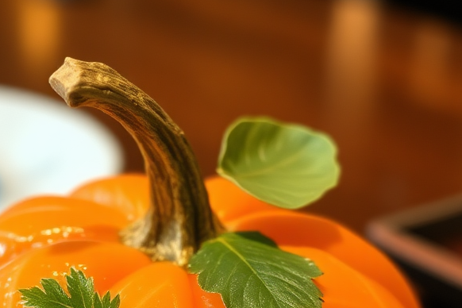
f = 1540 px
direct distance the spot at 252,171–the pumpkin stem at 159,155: 27 mm
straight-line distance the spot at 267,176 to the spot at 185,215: 25 mm
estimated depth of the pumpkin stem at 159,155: 291 mm
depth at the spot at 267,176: 310 mm
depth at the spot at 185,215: 295 mm
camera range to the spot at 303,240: 311 mm
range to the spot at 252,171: 311 mm
